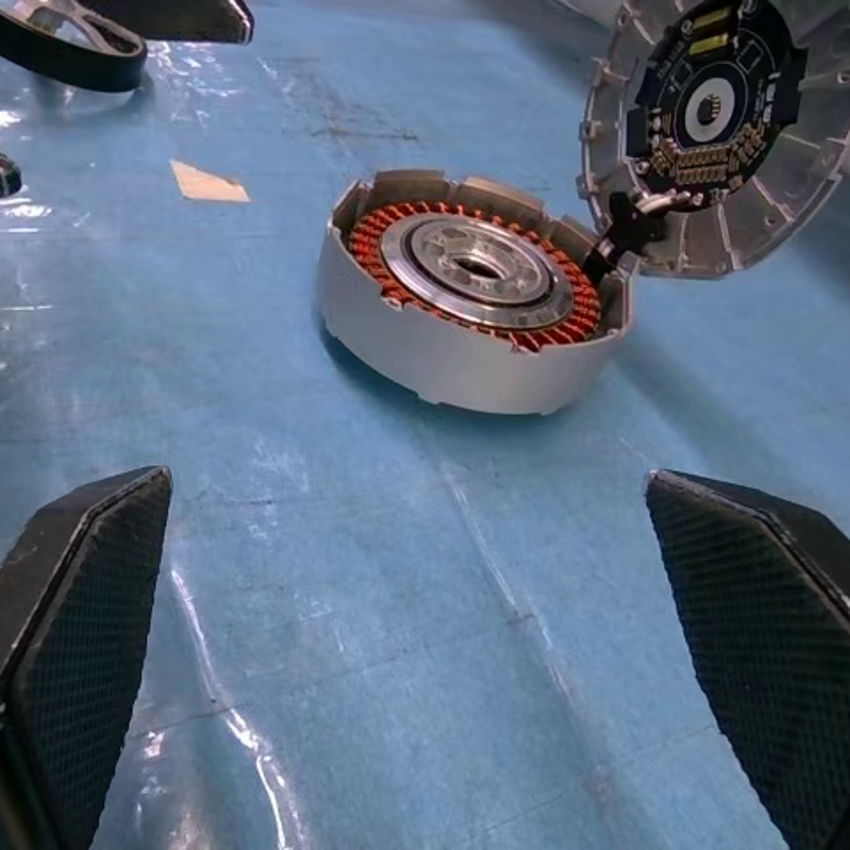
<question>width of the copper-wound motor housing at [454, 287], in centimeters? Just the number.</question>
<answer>9.7</answer>
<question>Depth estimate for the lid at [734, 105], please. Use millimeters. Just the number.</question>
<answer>196</answer>
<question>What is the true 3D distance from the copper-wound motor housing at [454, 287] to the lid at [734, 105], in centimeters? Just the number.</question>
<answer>9.2</answer>
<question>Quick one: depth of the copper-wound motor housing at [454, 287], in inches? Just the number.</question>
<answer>8.4</answer>
